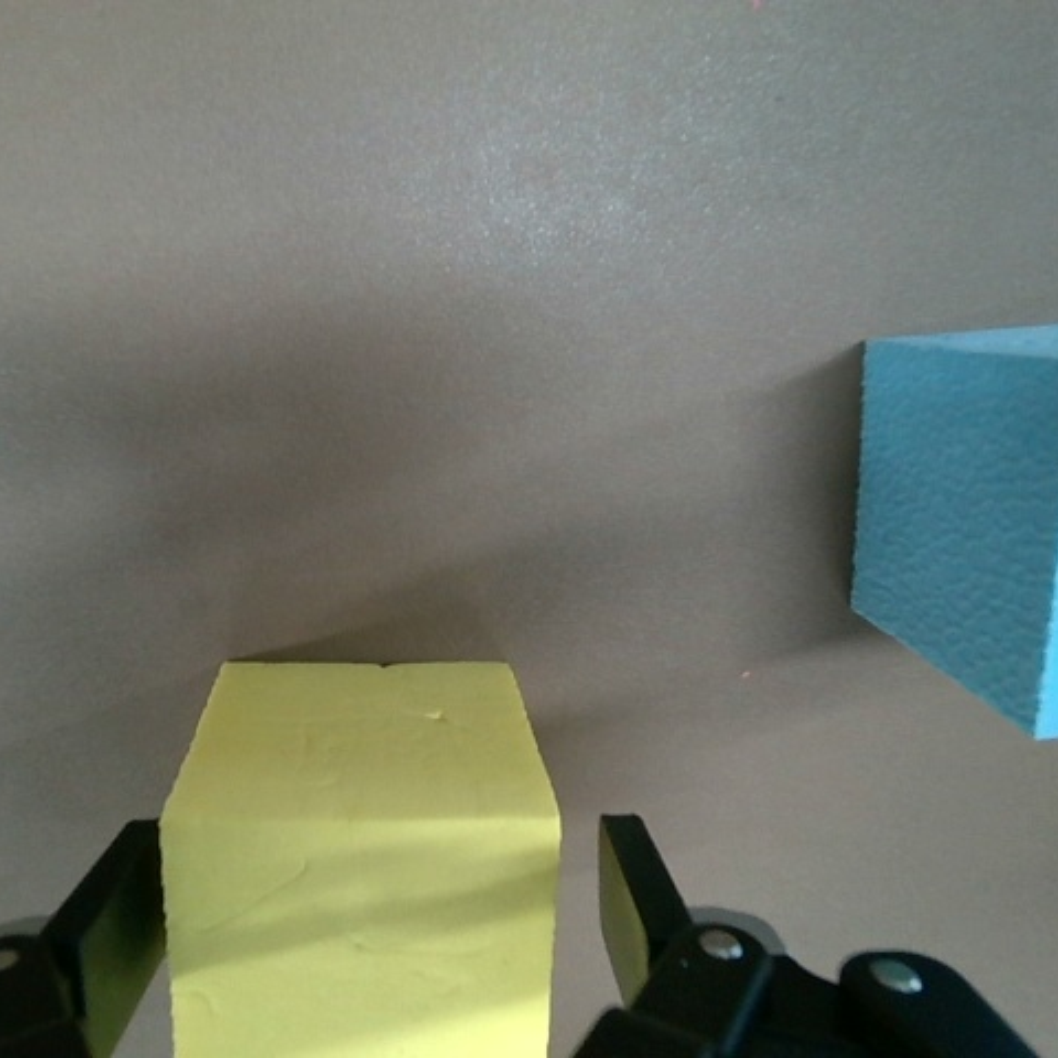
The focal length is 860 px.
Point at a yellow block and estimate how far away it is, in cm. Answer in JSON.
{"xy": [360, 816], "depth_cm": 12.5}
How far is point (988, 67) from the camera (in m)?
0.16
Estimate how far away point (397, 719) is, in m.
0.16
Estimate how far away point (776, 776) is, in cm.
19.7
